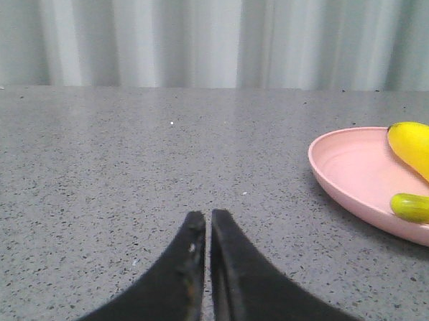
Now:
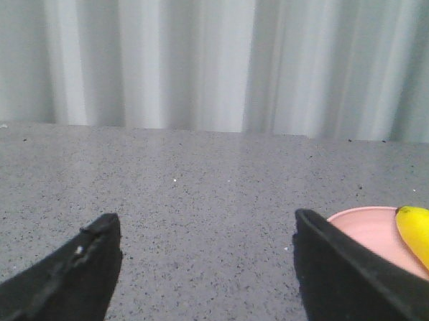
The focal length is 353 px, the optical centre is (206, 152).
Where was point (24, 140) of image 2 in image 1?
[21, 97]
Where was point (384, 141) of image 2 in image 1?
[377, 90]
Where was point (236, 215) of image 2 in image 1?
[232, 145]
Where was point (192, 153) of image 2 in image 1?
[187, 103]
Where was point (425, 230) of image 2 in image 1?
[415, 138]
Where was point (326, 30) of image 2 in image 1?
out of view
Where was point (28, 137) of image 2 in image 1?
[25, 95]
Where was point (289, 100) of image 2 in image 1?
[282, 54]
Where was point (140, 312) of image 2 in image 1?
[141, 211]
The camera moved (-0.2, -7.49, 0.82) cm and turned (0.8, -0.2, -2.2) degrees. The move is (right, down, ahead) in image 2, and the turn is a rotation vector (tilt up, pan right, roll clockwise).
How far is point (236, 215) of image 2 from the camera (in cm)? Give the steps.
In image 1: (232, 145)
Lens distortion: small
Without the rotation = (232, 145) rotated by (-0.8, 0.2, 2.2) degrees = (233, 151)
Shift in y = 151 - 215 = -64 px
Pixels from centre = 151 - 152 = -1 px
Depth = (focal length * move down - pixels from centre * move ahead) / shift = (353 * (-7.49) - (-1) * 0.82) / (-64) = (-2643.97 - (-0.82)) / (-64) = -2643.15 / (-64) = 41.3 cm
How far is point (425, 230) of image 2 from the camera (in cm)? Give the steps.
In image 1: (415, 138)
Lens distortion: small
Without the rotation = (415, 138) rotated by (-0.8, 0.2, 2.2) degrees = (417, 151)
Shift in y = 151 - 230 = -79 px
Pixels from centre = 151 - 152 = -1 px
Depth = (focal length * move down - pixels from centre * move ahead) / shift = (353 * (-7.49) - (-1) * 0.82) / (-79) = (-2643.97 - (-0.82)) / (-79) = -2643.15 / (-79) = 33.5 cm
